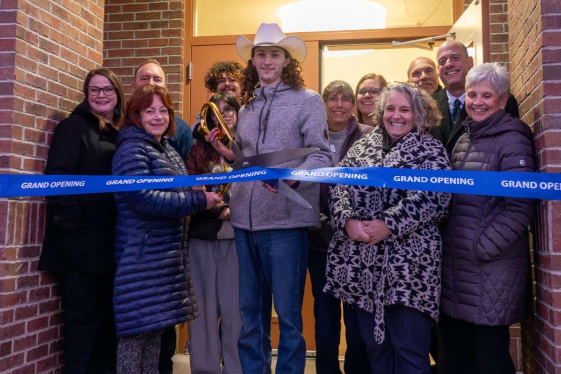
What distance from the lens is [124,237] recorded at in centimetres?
328

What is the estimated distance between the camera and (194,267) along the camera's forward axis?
4004 mm

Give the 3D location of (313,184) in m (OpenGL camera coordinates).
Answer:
(0.20, 0.02, -3.35)

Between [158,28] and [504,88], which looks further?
[158,28]

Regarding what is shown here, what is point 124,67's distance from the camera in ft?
18.2

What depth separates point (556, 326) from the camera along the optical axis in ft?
9.55

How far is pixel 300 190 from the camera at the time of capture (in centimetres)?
328

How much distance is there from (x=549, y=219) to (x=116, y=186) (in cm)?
239

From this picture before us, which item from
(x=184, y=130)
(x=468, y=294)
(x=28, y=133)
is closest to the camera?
(x=468, y=294)

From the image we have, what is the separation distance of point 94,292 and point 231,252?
0.98 meters

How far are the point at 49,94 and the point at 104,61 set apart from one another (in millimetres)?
1972

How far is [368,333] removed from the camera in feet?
9.97

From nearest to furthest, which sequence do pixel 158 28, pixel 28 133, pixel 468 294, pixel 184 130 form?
pixel 468 294, pixel 28 133, pixel 184 130, pixel 158 28

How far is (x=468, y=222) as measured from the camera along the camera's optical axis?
302 centimetres

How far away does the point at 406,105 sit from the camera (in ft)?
10.4

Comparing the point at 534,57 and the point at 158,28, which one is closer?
the point at 534,57

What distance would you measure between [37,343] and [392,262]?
7.70ft

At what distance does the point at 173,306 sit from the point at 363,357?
4.25ft

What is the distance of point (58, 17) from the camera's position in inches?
152

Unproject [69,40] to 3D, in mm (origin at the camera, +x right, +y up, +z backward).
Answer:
(-1522, 1057, -3961)

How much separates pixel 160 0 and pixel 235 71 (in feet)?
5.61

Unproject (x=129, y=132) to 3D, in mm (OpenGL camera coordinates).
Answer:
(-929, 338, -3383)

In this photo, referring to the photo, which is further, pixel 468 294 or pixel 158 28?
pixel 158 28
